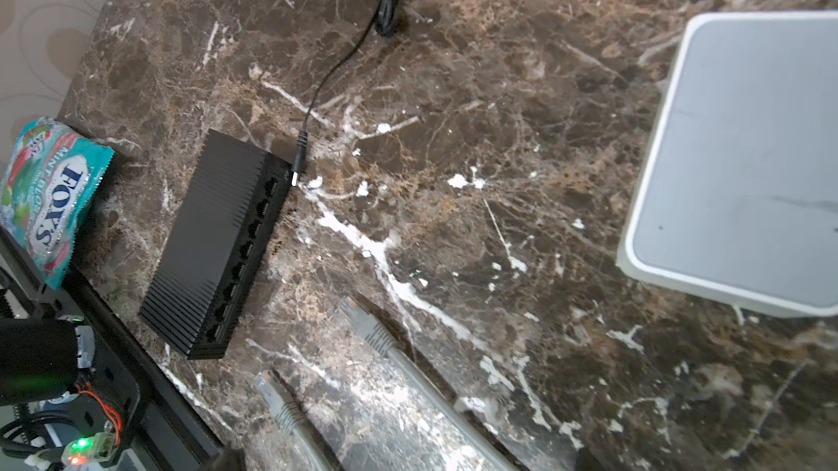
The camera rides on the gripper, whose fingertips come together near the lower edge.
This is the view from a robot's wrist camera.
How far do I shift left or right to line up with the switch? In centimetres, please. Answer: Left: 12.7 centimetres
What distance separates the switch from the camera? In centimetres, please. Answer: 23.1 centimetres
